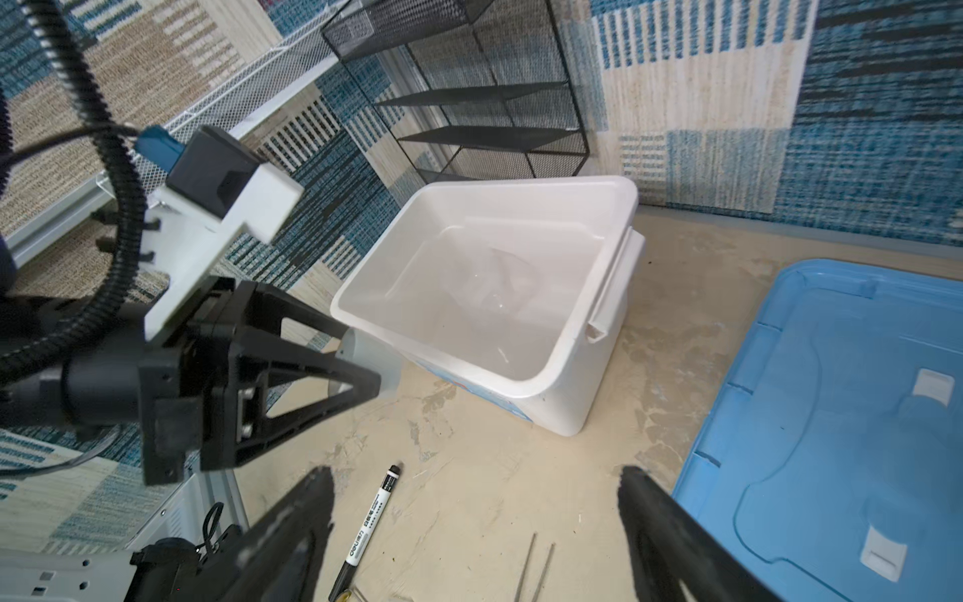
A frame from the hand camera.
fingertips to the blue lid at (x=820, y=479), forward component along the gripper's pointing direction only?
About 0.119 m.

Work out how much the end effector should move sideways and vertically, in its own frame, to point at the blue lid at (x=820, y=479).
0.283 m to the right, then 0.161 m down.

